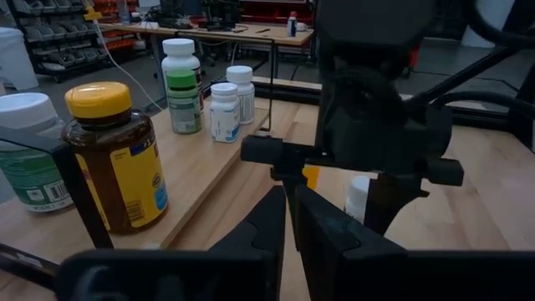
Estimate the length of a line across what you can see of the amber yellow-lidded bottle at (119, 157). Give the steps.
True span ≈ 14.1 cm
Edges: (84, 84), (152, 223)
Span in pixels = √((152 − 84)² + (223 − 84)²) = 155 px
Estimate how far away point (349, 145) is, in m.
0.172
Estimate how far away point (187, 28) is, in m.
2.074
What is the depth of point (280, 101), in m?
0.714
